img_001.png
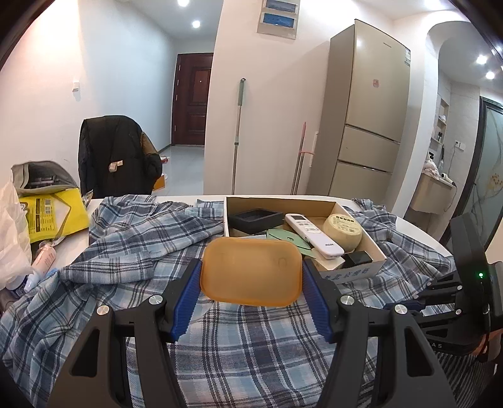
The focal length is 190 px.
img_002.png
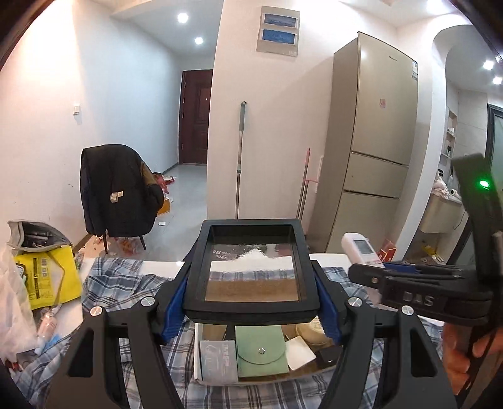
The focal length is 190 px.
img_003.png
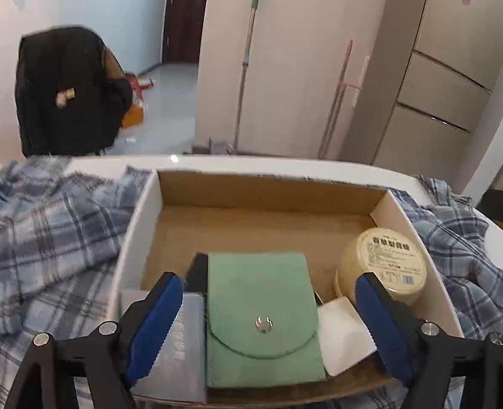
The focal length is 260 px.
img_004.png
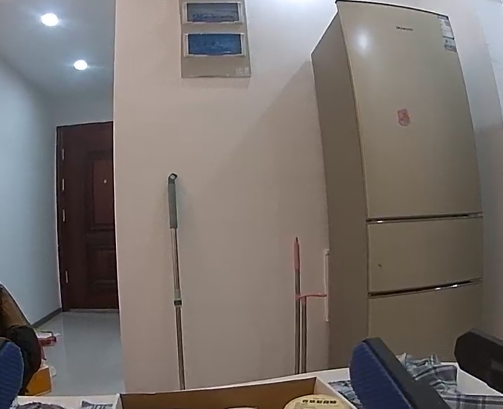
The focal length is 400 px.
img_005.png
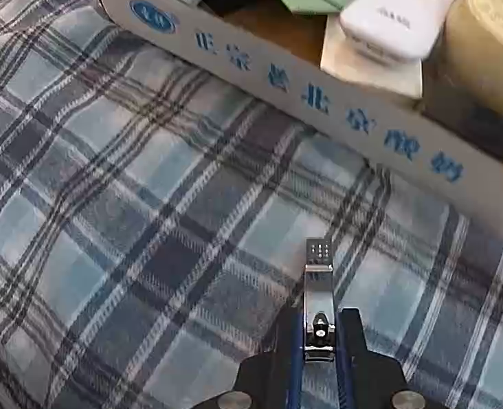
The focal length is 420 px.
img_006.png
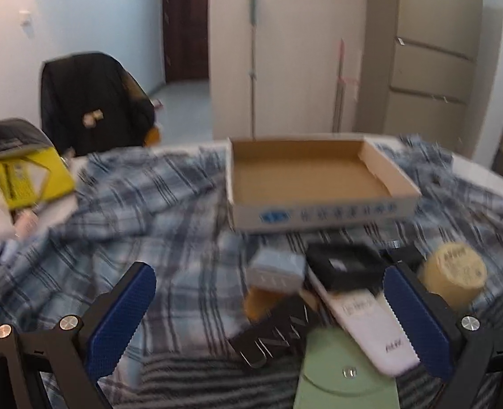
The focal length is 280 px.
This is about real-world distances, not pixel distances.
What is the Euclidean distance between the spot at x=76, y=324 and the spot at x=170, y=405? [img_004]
146.1 inches
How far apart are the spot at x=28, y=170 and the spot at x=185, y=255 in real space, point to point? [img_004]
101.6 inches
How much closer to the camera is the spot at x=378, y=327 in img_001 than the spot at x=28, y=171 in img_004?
130.8 inches
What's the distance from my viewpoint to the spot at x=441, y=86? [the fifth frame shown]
6.0 inches
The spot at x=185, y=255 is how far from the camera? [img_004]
66.5 inches
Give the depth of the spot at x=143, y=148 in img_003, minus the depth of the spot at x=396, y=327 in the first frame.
65.8 inches
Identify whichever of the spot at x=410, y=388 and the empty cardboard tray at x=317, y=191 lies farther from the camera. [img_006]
the empty cardboard tray at x=317, y=191
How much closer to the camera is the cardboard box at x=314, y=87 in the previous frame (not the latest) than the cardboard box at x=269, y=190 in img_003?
3.7 inches
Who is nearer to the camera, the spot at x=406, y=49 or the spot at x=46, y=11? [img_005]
the spot at x=406, y=49
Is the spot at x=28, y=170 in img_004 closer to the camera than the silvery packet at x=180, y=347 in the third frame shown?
nope
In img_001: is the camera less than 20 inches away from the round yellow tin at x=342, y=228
yep
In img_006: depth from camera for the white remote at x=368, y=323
7.5 inches
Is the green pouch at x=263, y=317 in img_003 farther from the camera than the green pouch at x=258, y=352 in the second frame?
nope
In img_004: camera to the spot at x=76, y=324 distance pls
140.4 inches
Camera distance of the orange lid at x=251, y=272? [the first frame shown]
4.2 inches
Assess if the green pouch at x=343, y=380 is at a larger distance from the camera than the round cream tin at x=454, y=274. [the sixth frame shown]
nope
